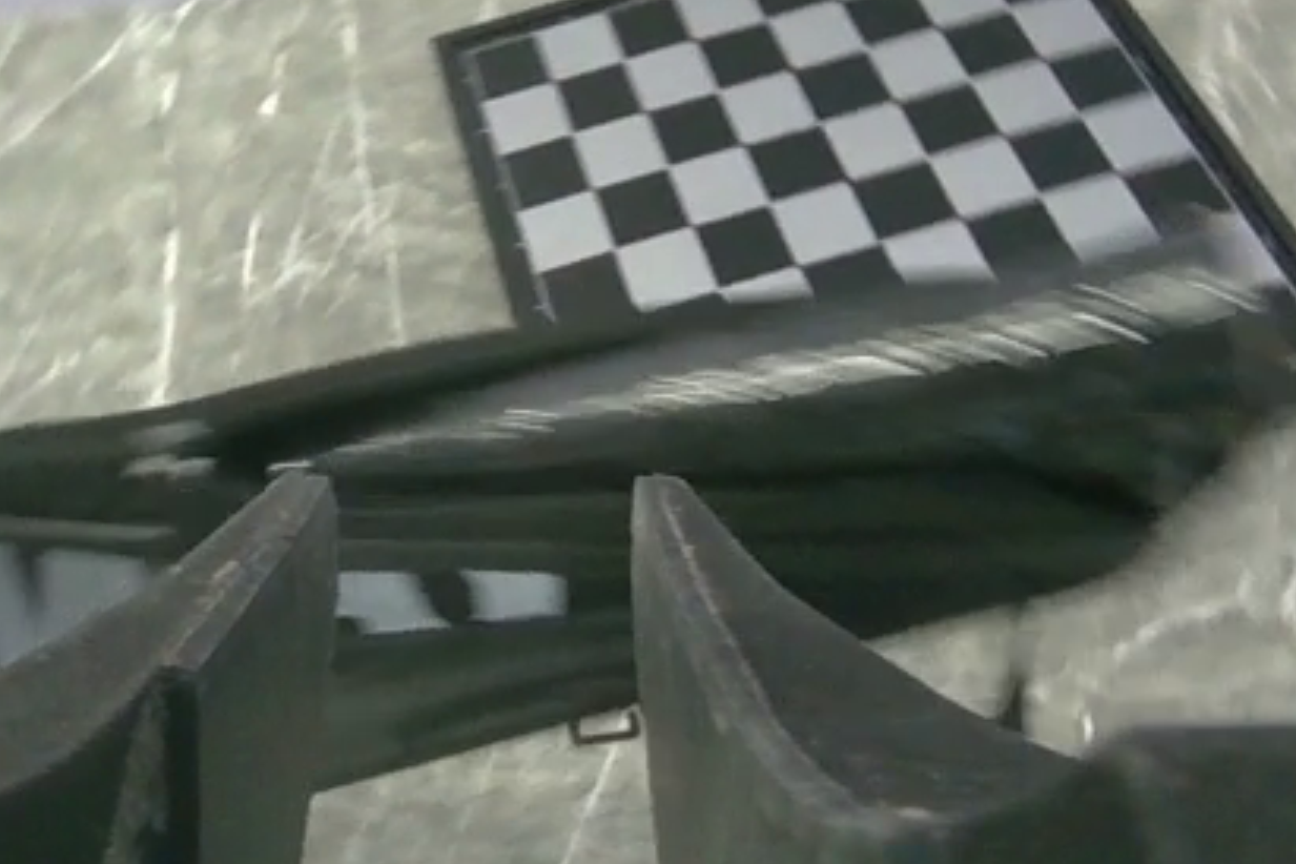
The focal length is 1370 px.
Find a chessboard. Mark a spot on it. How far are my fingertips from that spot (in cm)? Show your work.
Where the fingertips would meet: pixel (476, 506), depth ≈ 14.9 cm
Chessboard: pixel (881, 102), depth ≈ 62.5 cm
Forward = object depth − fingertip depth = 62.5 − 14.9 = 47.6 cm
Right of the fingertips ≈ 16.7 cm
Down from the fingertips ≈ -12.4 cm
Total distance = √(forward² + right² + down²) = √(47.6² + 16.7² + (-12.4)²) = 51.9 cm
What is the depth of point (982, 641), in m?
0.504
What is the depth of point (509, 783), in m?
0.501
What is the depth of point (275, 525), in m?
0.127
